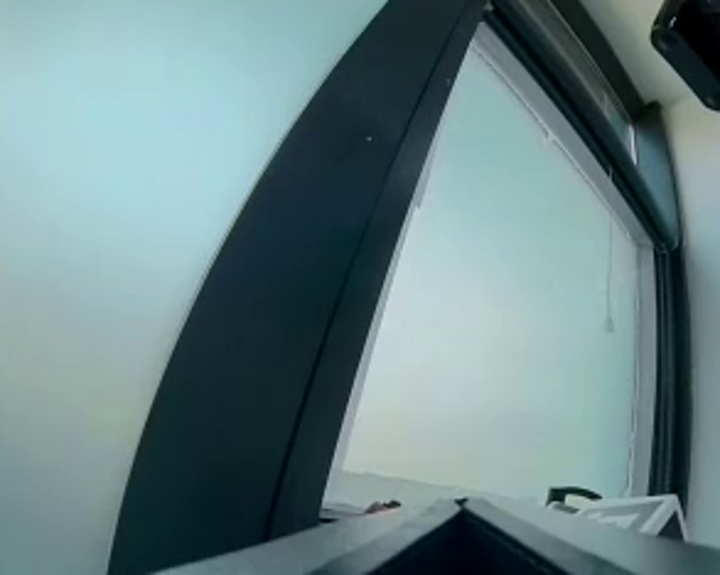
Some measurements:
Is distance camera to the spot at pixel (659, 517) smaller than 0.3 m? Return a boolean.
true
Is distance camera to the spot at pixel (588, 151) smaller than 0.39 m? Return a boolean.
false
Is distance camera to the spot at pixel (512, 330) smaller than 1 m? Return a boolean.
true
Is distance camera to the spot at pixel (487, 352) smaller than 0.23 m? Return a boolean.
false
